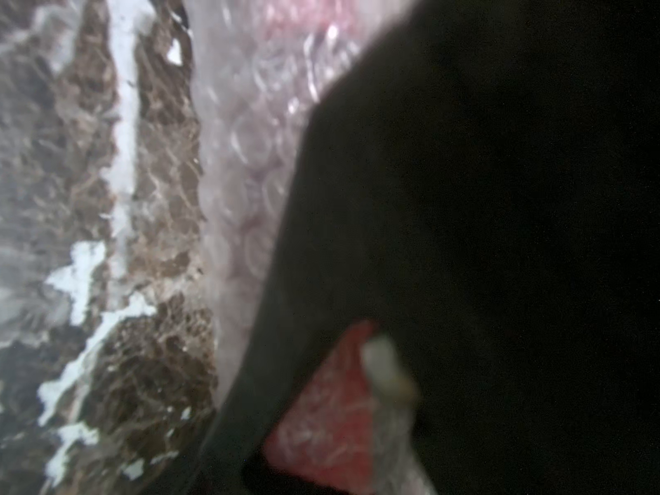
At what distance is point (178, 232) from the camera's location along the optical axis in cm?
8.3

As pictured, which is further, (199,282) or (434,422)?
(199,282)

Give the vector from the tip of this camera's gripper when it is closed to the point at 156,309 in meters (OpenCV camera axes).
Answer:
(-0.056, -0.034, -0.013)

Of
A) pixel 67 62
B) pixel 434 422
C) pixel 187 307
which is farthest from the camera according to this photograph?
pixel 187 307

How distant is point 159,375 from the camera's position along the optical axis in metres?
0.09

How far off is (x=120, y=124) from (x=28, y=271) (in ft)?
0.13

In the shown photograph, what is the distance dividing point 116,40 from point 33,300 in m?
0.06

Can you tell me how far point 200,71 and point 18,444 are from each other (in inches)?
3.88

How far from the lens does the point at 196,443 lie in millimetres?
72

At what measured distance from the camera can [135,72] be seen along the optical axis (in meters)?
0.07

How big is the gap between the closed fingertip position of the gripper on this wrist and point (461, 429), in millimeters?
75

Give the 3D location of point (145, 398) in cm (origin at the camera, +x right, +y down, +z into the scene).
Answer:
(-5.3, 4.1, 8.4)

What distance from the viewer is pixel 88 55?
68mm

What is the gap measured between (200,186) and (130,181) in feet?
0.05

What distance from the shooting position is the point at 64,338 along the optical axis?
0.07 meters

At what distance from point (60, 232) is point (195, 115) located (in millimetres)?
43

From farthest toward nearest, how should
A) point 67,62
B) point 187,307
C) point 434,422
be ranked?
1. point 187,307
2. point 67,62
3. point 434,422

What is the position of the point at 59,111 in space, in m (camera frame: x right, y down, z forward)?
(-0.062, -0.029, 0.067)

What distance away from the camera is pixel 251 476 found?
0.06 meters

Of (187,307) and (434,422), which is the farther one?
(187,307)

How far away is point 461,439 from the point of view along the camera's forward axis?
30 millimetres

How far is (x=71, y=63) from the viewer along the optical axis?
0.07m

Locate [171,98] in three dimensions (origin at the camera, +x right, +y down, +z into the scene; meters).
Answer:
(-0.043, -0.038, 0.078)

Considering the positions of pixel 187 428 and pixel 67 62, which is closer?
pixel 67 62

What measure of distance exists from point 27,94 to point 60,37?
14mm
